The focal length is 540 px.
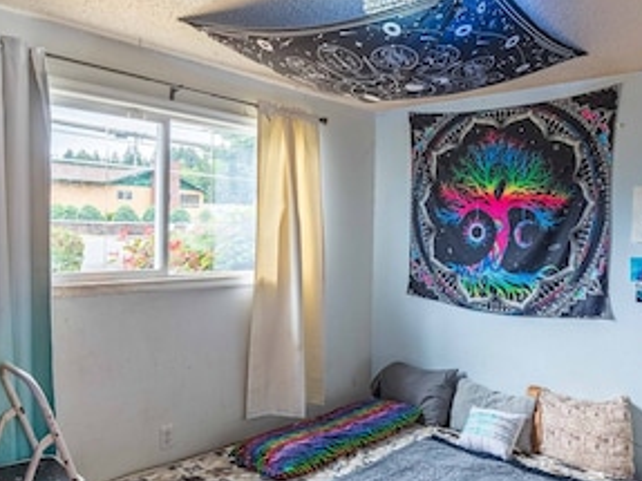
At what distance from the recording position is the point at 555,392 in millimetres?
2759

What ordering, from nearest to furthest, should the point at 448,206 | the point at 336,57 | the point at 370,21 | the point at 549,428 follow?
the point at 370,21, the point at 336,57, the point at 549,428, the point at 448,206

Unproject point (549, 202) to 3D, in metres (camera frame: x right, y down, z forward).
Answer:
(1.27, -0.21, 2.76)

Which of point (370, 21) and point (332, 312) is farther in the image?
point (332, 312)

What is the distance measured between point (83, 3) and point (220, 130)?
0.94m

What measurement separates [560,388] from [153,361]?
2108 mm

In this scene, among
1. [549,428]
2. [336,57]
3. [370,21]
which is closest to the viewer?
[370,21]

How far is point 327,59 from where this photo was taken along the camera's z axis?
227 centimetres

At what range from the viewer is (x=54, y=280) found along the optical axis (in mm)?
2565

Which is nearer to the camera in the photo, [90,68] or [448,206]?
[90,68]

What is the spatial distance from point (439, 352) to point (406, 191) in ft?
3.53

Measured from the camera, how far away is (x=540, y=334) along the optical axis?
283 cm

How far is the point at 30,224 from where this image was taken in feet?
7.98

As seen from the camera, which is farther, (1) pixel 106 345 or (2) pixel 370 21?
(1) pixel 106 345

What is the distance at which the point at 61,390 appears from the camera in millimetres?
2576

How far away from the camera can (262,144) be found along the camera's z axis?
3110mm

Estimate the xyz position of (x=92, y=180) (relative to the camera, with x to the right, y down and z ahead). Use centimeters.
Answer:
(-99, -28, 271)

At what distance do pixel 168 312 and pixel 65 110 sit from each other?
103 centimetres

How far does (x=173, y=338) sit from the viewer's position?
2880 millimetres

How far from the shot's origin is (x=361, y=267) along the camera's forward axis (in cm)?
370

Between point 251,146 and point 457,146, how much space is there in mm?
1216

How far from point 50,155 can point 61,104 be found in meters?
0.27

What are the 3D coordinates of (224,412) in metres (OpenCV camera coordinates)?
(-0.47, 0.94, 3.08)
